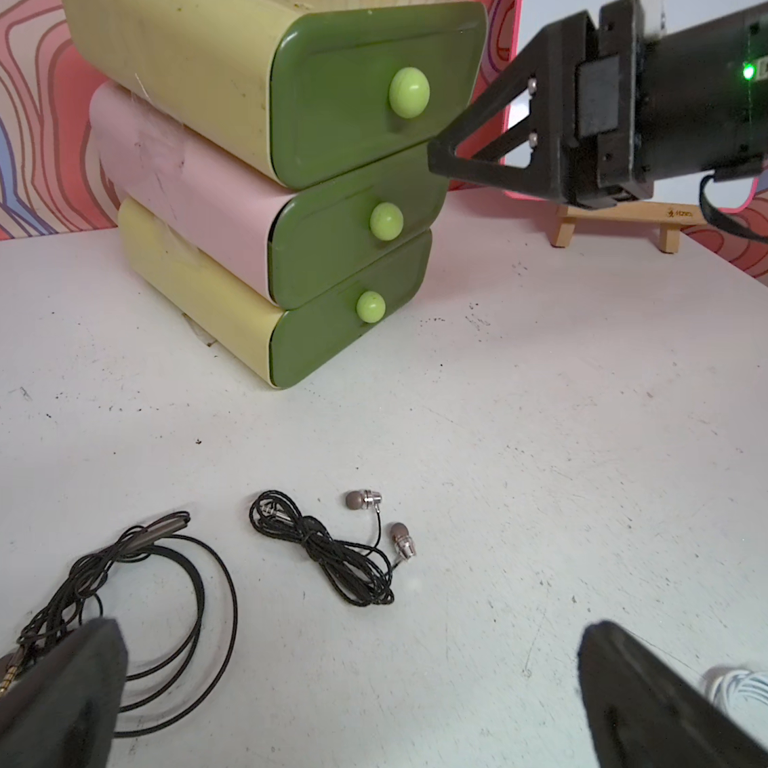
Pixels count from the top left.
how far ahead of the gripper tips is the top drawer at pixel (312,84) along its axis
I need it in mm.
196

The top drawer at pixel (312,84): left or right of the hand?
left

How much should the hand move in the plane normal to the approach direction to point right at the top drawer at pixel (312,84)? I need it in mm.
left by 24 / up by 112

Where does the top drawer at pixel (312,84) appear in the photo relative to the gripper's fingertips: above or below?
above

